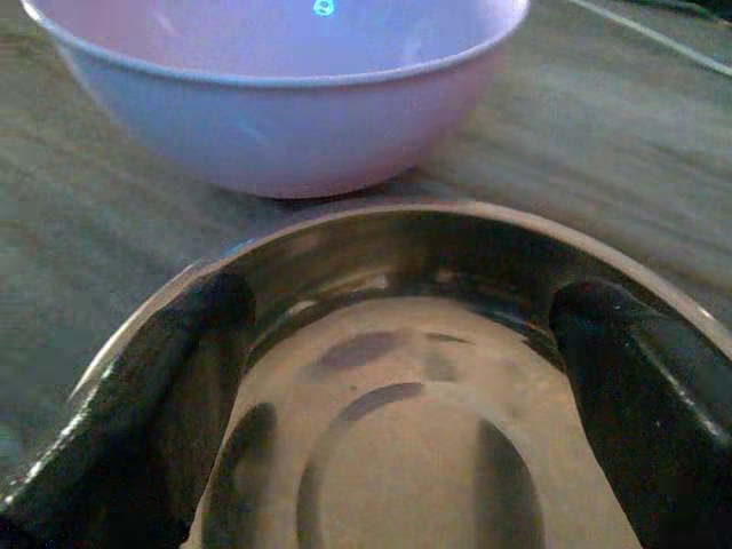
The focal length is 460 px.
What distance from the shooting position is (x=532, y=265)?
0.137 m

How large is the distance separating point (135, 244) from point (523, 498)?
4.88 inches

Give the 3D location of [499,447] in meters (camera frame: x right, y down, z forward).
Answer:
(0.031, 0.042, 0.110)

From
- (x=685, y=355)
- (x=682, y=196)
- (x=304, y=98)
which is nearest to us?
(x=685, y=355)

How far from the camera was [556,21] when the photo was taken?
0.255 meters

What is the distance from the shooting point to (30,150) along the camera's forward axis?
162 mm

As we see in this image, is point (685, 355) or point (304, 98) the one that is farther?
point (304, 98)

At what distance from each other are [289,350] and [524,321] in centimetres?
6.6

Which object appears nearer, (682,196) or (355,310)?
(355,310)

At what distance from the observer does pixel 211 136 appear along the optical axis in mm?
113

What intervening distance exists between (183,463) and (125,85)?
8.8 centimetres

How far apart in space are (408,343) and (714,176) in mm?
145

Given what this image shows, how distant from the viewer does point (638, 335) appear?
2.74 inches

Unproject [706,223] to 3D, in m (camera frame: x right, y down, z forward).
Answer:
(0.117, -0.016, 0.159)

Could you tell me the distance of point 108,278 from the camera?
129 millimetres

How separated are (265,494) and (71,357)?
0.193 feet

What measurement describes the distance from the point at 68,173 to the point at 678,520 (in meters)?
0.184

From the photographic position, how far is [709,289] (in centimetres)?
13.6

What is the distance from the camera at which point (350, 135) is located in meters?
0.116

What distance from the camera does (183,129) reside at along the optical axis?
114mm

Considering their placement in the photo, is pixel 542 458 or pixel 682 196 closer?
pixel 542 458

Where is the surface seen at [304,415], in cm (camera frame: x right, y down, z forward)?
(-1.5, 3.6, 11.5)

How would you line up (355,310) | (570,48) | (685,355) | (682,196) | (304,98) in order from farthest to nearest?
(570,48) > (682,196) > (355,310) > (304,98) > (685,355)
